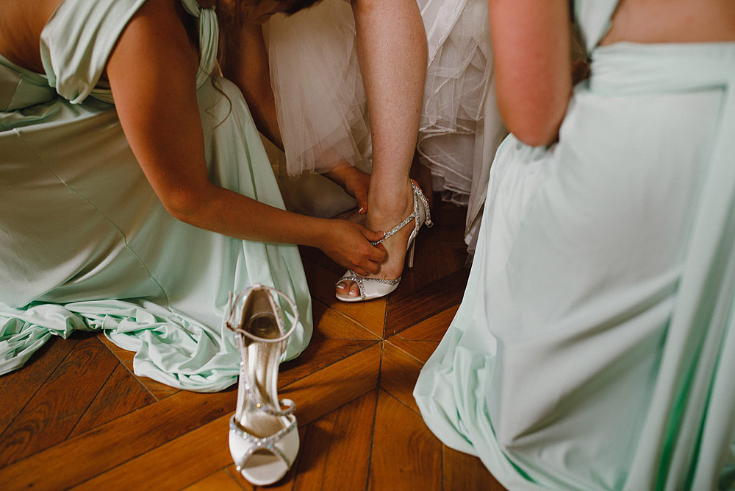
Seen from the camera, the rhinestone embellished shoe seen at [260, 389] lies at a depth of 75 cm.
